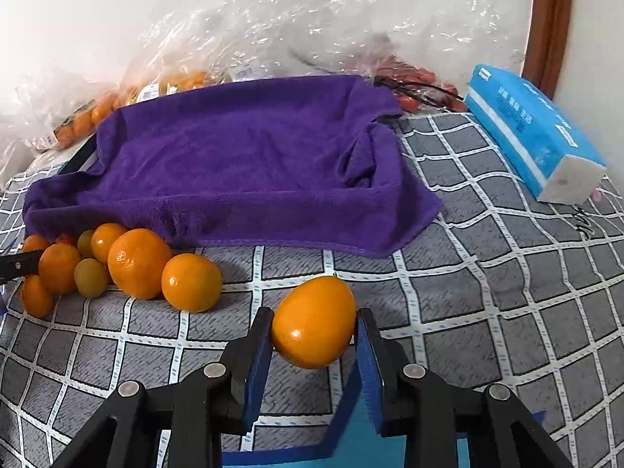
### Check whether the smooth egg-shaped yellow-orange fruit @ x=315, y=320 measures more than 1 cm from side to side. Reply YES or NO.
YES

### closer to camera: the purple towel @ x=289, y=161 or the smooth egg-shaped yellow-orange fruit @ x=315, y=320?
the smooth egg-shaped yellow-orange fruit

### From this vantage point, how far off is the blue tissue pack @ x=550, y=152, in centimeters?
15.9 cm

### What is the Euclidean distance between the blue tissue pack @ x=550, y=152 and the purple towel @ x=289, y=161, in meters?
0.213 m

